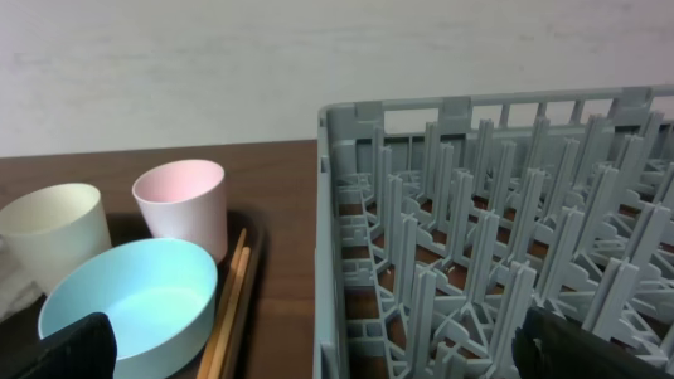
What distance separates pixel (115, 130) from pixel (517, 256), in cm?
57.5 cm
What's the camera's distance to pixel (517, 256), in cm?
34.4 cm
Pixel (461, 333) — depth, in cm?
27.6 cm
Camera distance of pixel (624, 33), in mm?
569 mm
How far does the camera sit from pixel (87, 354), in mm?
81 mm
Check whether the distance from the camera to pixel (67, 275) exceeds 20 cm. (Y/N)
Y
